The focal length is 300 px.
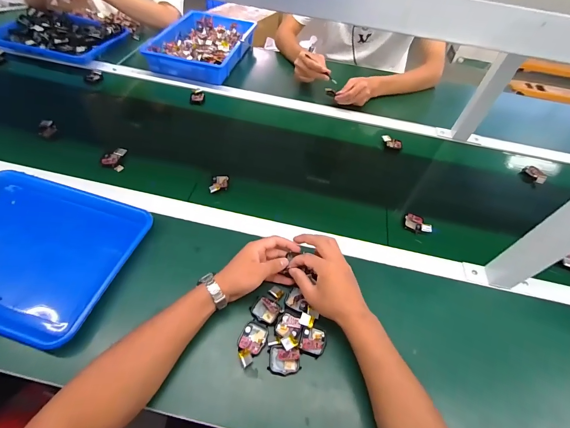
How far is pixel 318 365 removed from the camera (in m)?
0.435

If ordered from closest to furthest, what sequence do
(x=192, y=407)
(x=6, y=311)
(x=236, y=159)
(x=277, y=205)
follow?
1. (x=192, y=407)
2. (x=6, y=311)
3. (x=277, y=205)
4. (x=236, y=159)

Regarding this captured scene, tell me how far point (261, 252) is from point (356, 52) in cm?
87.8

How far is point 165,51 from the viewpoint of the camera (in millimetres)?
850

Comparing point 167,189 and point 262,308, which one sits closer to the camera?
point 262,308

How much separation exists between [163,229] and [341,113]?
593 millimetres

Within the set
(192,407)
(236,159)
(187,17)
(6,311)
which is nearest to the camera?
(192,407)

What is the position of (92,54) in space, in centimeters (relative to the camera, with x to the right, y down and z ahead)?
(-55.4, -45.8, 86.0)

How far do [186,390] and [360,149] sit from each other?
2.324ft

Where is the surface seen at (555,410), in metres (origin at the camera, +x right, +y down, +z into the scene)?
(0.389, 0.282, 0.431)

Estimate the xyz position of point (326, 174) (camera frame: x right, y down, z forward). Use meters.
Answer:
(0.123, -0.118, 0.887)

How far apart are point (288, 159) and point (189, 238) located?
414 millimetres

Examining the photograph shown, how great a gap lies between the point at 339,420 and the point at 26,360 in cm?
51.7

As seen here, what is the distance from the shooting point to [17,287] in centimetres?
47.4

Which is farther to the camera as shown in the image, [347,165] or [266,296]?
[347,165]

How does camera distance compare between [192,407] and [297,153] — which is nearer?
[192,407]

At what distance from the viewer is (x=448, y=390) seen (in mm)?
465

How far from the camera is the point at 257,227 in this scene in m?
1.308

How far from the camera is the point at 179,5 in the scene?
101.3cm

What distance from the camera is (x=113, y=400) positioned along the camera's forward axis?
13.79 inches

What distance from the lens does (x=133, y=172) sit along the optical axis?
66.1 centimetres

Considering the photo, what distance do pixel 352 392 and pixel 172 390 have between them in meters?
0.246

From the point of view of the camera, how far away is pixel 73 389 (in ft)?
1.125
